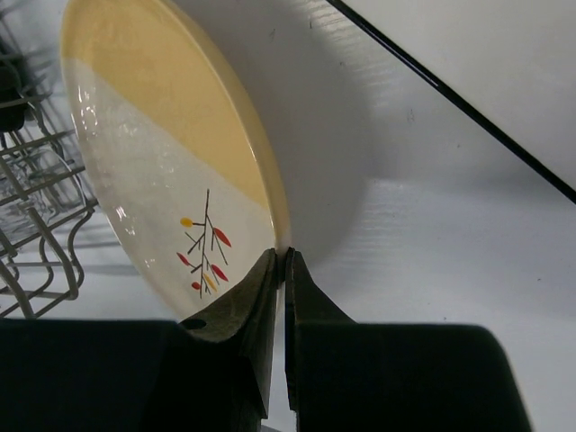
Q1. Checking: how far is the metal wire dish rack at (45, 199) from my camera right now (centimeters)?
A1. 34.2

